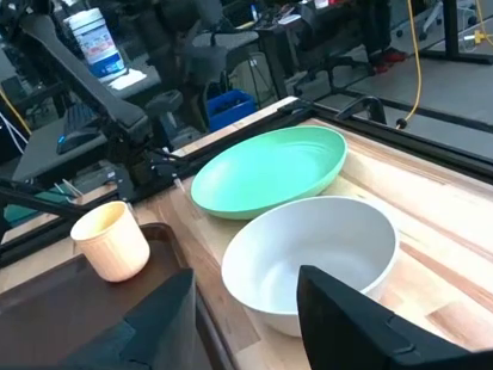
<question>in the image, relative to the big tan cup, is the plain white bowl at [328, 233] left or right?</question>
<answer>Right</answer>
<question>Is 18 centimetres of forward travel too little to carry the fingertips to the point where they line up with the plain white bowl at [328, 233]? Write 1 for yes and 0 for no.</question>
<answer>1</answer>
